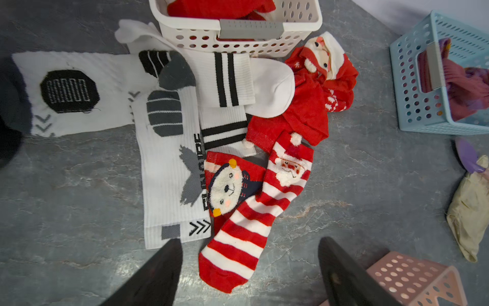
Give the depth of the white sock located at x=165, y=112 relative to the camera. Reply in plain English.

I'd estimate 8.6 inches.

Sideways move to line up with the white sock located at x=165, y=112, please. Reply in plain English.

Just about 4.1 inches left.

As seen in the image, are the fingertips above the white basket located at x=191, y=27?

No.

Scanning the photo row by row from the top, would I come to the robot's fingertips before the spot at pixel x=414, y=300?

Yes.

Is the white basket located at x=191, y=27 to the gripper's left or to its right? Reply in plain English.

Left!

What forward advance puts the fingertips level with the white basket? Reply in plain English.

Estimated 5.7 inches.

